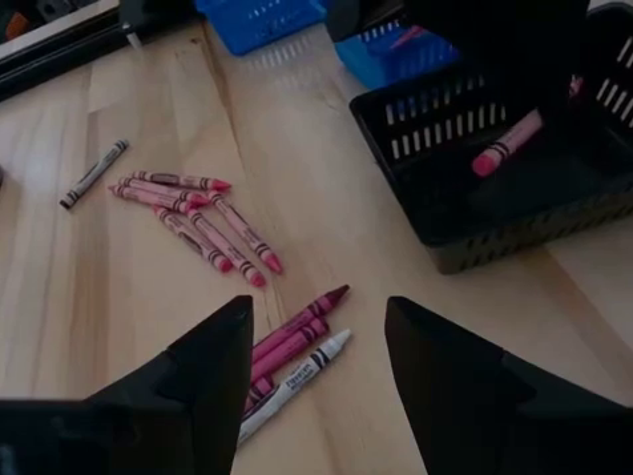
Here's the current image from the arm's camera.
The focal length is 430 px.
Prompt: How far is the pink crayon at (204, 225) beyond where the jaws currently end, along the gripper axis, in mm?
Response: Roughly 177mm

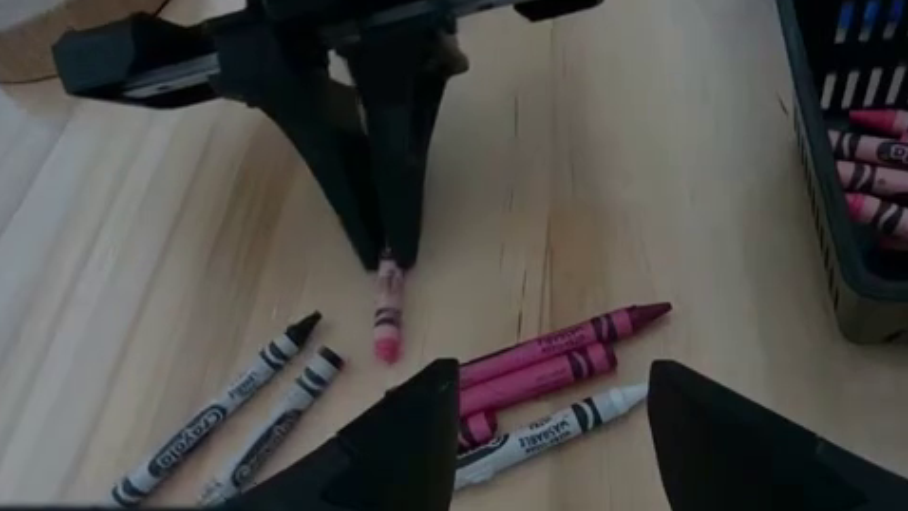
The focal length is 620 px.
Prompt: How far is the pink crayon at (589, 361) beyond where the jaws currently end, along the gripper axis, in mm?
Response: Roughly 68mm

